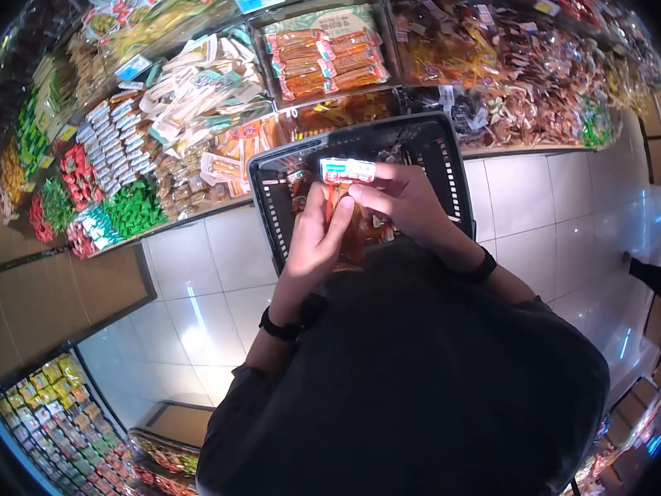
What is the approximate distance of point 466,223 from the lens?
0.532 meters

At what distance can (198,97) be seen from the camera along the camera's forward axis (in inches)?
17.19

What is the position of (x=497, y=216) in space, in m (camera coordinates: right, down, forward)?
(1.085, -0.205, 1.387)

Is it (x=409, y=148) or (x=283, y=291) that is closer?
(x=283, y=291)

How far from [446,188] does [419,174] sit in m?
0.369

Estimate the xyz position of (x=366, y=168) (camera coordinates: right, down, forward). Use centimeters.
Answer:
(4.3, -9.2, 28.4)

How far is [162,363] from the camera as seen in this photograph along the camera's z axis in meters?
1.849

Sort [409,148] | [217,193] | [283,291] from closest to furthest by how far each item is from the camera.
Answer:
[283,291] < [409,148] < [217,193]

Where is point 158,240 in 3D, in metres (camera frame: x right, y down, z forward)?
(-1.255, -0.052, 1.550)

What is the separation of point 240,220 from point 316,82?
0.975 metres

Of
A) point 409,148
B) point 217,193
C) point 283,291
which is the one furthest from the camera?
point 217,193

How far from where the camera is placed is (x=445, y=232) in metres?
0.283

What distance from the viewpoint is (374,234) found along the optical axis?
682 mm

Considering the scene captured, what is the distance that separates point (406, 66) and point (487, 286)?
1.572ft

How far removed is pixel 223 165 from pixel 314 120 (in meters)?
0.323

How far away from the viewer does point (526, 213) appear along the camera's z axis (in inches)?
53.71

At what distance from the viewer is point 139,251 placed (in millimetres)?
1538

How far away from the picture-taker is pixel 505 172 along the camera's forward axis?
4.381 feet

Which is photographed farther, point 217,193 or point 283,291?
point 217,193

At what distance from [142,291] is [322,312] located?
1.929 metres

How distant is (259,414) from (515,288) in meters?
0.395

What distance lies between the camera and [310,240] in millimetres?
300
